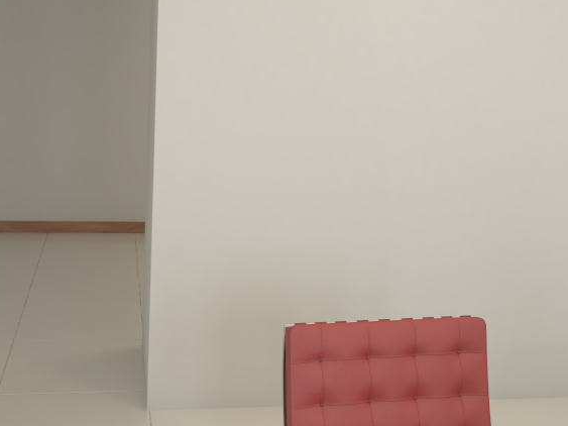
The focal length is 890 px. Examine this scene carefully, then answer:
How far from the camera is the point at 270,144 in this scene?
3974 mm

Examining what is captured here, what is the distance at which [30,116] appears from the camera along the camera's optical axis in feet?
23.2

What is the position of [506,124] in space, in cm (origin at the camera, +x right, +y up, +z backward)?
(104, 41, -416)

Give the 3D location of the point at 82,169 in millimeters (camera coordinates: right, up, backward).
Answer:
(-1641, 358, -7249)

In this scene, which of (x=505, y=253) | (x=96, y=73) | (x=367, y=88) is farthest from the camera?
(x=96, y=73)

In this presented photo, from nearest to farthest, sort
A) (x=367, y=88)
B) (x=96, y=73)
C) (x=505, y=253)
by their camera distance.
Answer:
1. (x=367, y=88)
2. (x=505, y=253)
3. (x=96, y=73)

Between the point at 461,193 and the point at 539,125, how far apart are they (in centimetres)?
49

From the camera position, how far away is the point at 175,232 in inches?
157

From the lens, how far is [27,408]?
4095 millimetres

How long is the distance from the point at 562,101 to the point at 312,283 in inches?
57.2

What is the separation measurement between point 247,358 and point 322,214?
75 centimetres

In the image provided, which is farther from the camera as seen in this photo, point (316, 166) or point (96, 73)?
point (96, 73)

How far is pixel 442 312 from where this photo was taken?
4.30m

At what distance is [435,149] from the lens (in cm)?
412

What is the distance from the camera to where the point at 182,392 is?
13.6ft

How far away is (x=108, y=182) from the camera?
7.31 metres

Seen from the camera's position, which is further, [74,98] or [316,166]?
[74,98]

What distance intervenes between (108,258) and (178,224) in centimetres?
278

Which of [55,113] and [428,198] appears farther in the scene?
[55,113]

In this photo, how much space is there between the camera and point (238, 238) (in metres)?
4.04

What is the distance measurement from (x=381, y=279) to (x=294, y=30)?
4.02ft

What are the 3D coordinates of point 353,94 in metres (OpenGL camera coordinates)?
(0.31, 0.53, -4.00)

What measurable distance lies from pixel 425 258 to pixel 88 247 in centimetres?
344
